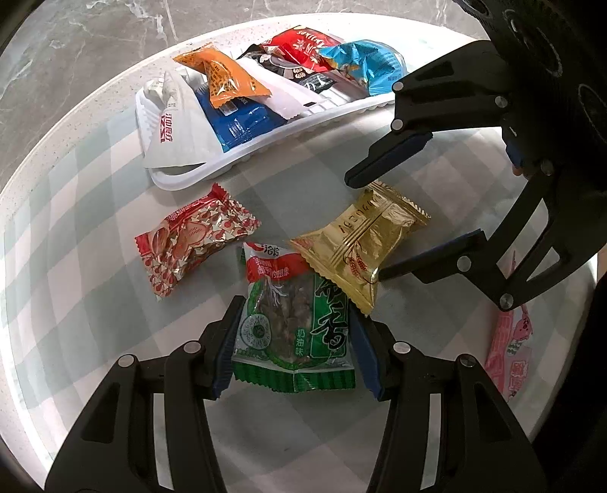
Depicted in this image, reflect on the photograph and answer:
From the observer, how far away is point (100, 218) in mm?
148

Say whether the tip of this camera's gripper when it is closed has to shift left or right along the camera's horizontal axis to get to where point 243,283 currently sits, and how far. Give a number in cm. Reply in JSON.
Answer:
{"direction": "left", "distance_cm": 2.9}

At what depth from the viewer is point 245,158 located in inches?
6.29

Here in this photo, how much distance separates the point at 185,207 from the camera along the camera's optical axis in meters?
0.127

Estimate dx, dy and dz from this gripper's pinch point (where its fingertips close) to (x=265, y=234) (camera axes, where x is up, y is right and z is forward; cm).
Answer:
(4.0, -1.9, 1.1)

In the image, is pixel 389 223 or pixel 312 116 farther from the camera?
pixel 312 116

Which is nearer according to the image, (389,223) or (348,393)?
(348,393)

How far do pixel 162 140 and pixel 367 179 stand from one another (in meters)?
0.134

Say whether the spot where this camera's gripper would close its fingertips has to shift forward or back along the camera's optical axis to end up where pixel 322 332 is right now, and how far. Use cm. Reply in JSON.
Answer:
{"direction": "back", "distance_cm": 2.9}

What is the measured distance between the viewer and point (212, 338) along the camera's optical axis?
8.0cm

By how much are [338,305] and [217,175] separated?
0.123 metres

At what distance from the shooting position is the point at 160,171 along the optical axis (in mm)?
126

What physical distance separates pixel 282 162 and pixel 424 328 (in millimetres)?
148

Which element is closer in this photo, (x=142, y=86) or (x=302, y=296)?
(x=302, y=296)

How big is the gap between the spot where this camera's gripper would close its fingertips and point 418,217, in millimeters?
93

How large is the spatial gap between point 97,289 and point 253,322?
0.130 m

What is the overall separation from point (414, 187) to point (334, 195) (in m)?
0.065

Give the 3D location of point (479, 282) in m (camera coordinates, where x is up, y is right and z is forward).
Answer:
(-0.018, 0.084, 0.082)

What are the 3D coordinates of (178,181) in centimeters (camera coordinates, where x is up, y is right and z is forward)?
(3.7, -7.0, 12.4)

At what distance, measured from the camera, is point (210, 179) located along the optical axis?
0.159 m

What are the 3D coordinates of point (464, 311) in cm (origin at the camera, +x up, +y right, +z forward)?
(-4.5, 11.1, 12.0)

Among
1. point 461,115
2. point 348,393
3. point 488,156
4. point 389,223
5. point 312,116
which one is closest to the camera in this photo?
point 461,115

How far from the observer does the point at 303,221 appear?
0.146 meters

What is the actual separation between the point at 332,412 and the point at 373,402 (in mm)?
23

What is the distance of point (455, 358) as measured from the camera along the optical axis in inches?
4.26

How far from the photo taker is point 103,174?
169mm

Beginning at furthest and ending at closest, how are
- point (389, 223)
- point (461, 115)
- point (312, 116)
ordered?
point (312, 116) > point (389, 223) > point (461, 115)
